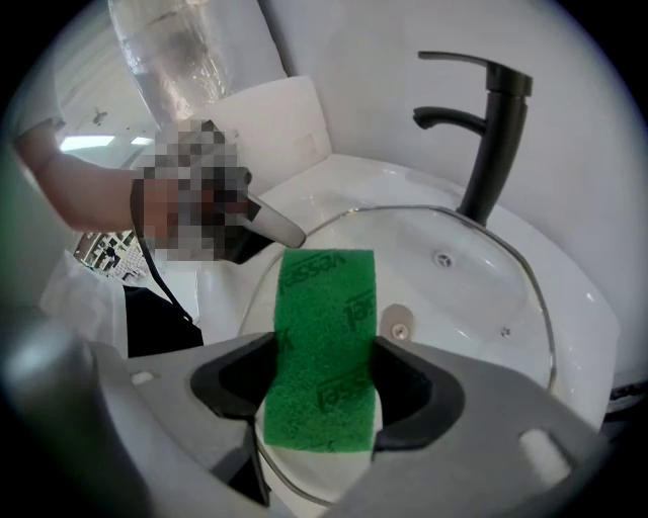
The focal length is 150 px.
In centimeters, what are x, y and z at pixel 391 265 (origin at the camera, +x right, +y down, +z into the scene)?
(8.9, 0.9, 19.6)

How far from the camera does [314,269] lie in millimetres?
96

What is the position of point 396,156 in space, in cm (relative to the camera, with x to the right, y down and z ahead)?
(15.0, -21.7, 26.9)

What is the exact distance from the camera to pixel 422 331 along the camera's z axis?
145mm

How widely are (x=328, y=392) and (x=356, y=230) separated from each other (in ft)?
0.71

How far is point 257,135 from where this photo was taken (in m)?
0.28

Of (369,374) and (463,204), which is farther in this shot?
(463,204)

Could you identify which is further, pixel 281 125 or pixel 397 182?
pixel 281 125

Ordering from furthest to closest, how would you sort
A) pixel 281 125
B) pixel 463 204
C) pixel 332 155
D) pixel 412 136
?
pixel 332 155 → pixel 281 125 → pixel 412 136 → pixel 463 204

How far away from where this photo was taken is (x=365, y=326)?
0.291 feet

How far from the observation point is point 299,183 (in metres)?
0.32

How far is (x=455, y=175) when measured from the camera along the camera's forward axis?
19.2 centimetres

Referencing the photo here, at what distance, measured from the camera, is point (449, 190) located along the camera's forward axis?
19.0 centimetres

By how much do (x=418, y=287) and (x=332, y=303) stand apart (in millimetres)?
136

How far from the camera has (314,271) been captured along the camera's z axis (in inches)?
3.77

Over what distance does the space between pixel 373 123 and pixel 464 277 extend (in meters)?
0.34

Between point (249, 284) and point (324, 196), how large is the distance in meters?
0.21
